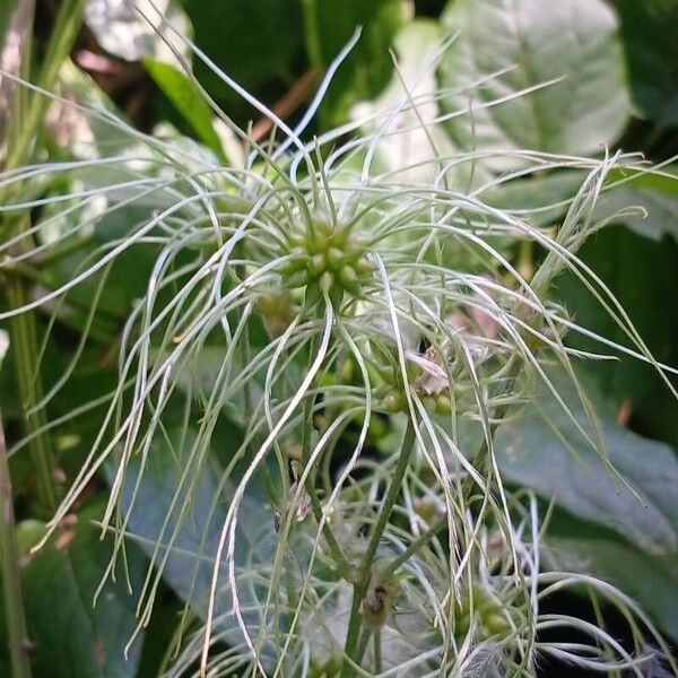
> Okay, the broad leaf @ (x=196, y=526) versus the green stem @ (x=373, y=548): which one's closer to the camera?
The green stem, it seems.
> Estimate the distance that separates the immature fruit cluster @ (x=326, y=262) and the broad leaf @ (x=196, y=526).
About 4.9 cm.
